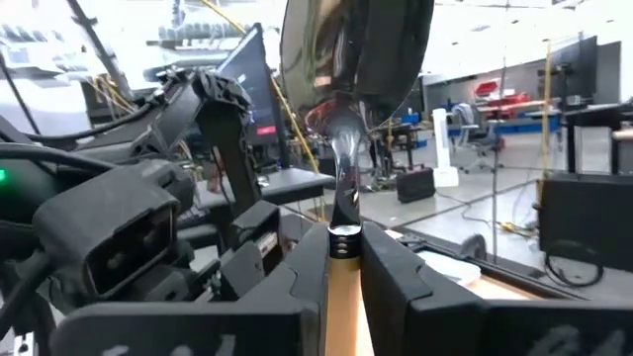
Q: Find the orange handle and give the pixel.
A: x=343, y=272
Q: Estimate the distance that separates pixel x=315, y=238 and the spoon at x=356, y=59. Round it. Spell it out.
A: Five centimetres.
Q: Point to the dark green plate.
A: No dark green plate in view.
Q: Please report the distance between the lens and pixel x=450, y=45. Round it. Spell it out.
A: Five hundred nineteen centimetres.
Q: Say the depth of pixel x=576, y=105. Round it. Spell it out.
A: Two hundred fifty-five centimetres.
